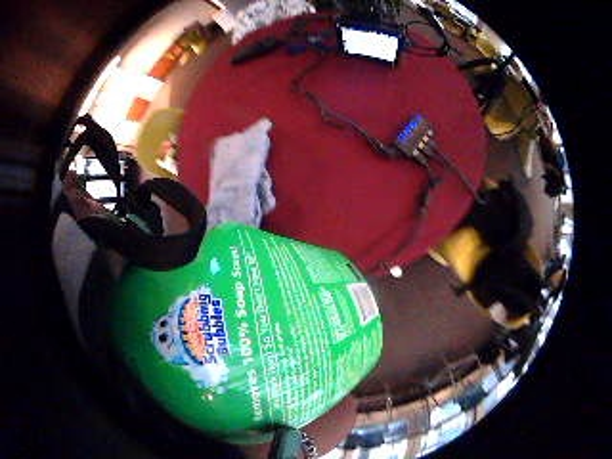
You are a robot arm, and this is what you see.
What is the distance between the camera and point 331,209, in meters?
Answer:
0.242
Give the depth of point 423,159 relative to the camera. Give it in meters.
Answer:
0.186
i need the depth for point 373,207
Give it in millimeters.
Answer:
225
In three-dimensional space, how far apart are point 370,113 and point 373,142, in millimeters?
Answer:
59
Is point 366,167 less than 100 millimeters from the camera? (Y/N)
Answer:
N
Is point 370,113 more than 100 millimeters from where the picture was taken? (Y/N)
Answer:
Y
